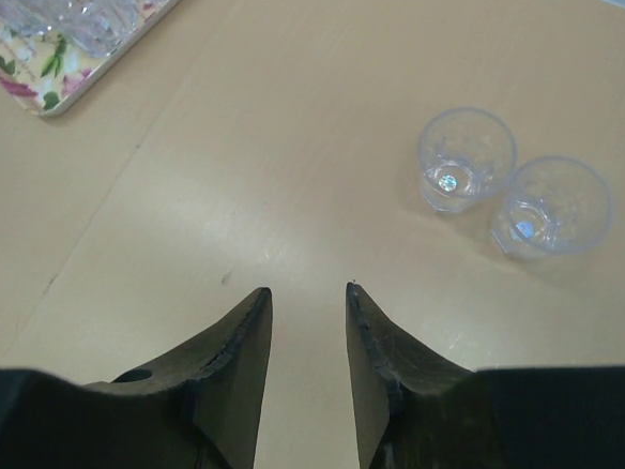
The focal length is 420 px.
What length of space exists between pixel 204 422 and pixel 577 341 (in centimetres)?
31.8

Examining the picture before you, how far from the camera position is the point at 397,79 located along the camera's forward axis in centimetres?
36.6

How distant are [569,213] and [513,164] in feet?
0.185

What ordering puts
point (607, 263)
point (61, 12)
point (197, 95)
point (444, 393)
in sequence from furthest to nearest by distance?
point (61, 12)
point (197, 95)
point (607, 263)
point (444, 393)

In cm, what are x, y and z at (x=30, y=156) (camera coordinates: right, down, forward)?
(-26.8, -7.4, 40.5)

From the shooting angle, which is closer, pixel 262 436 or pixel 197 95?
pixel 262 436

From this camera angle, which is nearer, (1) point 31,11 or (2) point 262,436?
(2) point 262,436

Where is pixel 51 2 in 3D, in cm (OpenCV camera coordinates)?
(-26.6, -23.6, 43.7)

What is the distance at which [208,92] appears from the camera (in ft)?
1.285

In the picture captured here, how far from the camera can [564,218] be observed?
313mm

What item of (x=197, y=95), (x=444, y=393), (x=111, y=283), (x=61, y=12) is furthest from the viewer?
(x=61, y=12)

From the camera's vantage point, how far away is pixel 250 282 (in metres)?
0.346

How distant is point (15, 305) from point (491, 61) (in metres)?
0.465

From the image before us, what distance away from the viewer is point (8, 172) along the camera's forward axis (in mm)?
405

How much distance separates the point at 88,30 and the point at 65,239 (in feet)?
0.689

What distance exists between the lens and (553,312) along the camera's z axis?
30.6cm

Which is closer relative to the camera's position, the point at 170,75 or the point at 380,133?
the point at 380,133

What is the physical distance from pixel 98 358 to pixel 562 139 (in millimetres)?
419

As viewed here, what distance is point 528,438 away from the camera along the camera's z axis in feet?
0.097

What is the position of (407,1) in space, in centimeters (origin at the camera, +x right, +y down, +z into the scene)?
(8.6, -21.1, 38.2)

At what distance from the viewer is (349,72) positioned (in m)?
0.375

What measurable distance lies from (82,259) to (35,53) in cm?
22.3

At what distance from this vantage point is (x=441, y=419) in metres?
0.041
